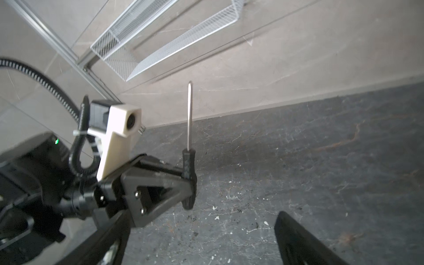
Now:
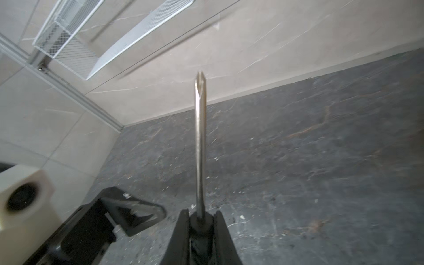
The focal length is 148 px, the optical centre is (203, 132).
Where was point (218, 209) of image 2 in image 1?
[241, 212]
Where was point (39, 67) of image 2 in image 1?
[84, 68]
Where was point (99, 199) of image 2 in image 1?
moved
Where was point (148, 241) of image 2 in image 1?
[167, 237]
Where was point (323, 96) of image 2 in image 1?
[352, 114]
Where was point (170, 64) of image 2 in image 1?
[200, 73]
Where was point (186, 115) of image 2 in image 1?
[209, 122]
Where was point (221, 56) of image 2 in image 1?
[251, 69]
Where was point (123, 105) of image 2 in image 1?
[150, 108]
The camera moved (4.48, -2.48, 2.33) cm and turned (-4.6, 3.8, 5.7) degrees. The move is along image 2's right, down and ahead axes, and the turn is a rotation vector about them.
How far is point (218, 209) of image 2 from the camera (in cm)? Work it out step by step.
Match in image 1: (241, 212)
Lens distortion: small, but non-square pixels can throw off triangulation
Depth ≈ 33.2 cm
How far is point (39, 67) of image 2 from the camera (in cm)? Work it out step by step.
Match in image 1: (84, 68)
Lens distortion: small
Without the rotation = (84, 68) rotated by (4.6, -3.8, -5.7) degrees = (55, 63)
Parallax in x = 55 − 39 = 16 px
Pixels from centre = 55 − 203 = -148 px
Depth = (focal length × move right − pixels from centre × move ahead) / parallax = (148 × 4.48 − (-148) × 2.33) / 16 = (663.04 − (-344.84)) / 16 = 1007.88 / 16 = 63.0 cm
